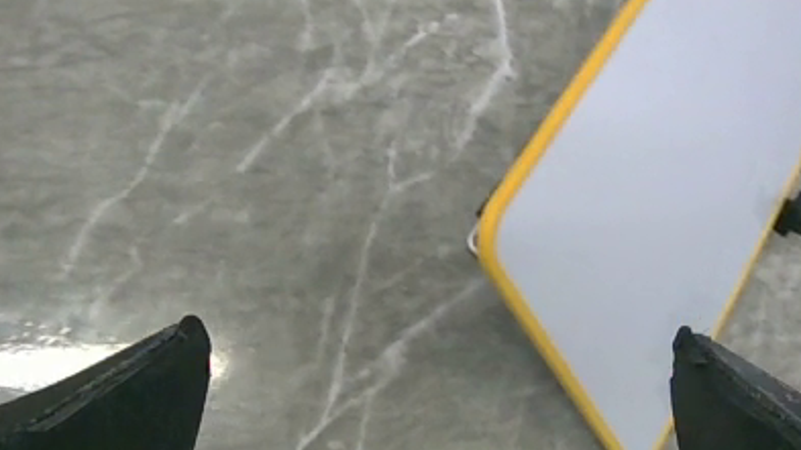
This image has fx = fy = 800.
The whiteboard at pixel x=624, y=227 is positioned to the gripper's right.
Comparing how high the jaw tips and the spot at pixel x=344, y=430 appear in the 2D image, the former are higher.
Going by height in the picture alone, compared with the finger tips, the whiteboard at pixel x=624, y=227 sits higher.
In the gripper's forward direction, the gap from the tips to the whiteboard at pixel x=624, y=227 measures 0.164 meters.
